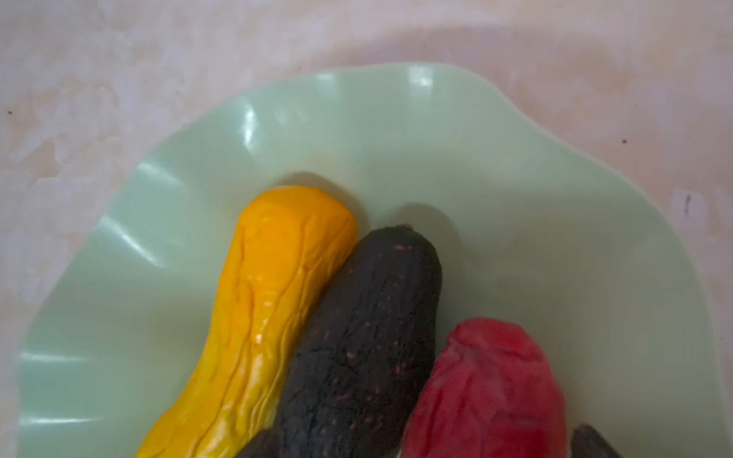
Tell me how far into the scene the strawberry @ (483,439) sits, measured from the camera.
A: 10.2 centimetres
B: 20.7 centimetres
A
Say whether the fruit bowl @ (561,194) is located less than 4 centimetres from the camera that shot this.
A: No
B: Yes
A
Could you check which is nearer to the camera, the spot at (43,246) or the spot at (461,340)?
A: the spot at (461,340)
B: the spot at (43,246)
A
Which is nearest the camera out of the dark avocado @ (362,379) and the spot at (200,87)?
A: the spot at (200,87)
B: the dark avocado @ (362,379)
B
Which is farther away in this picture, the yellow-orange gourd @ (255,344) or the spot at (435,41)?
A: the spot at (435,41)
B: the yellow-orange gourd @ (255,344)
A
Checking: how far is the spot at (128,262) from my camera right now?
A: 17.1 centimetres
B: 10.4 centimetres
A
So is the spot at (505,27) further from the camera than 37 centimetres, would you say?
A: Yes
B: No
B
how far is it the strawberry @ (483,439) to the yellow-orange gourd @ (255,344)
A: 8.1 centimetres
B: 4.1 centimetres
A
